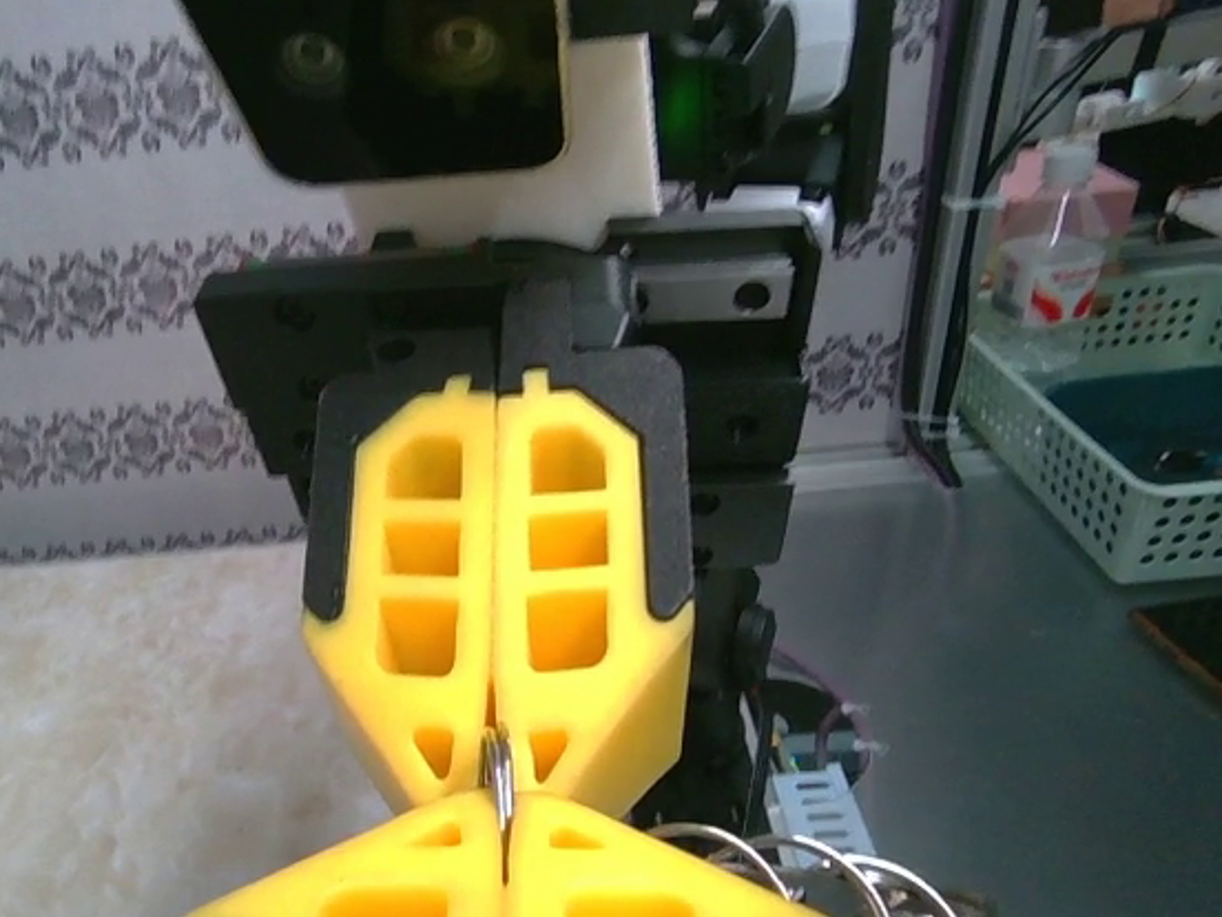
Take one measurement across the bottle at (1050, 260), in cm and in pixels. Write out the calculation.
Real size ~ 13.2 cm
Edges: (1039, 327), (1073, 139)
Size in pixels = sqrt((1073 - 1039)**2 + (327 - 139)**2) = 191 px
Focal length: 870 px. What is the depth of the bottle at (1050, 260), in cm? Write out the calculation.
Distance from the camera = focal length * real size / size in pixels = 870 * 13.2 / 191 = 60.1 cm
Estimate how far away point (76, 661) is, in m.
0.636
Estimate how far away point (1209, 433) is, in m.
0.665
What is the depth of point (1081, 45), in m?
0.559
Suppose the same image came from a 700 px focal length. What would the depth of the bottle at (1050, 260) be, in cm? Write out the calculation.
Distance from the camera = focal length * real size / size in pixels = 700 * 13.2 / 191 = 48.4 cm
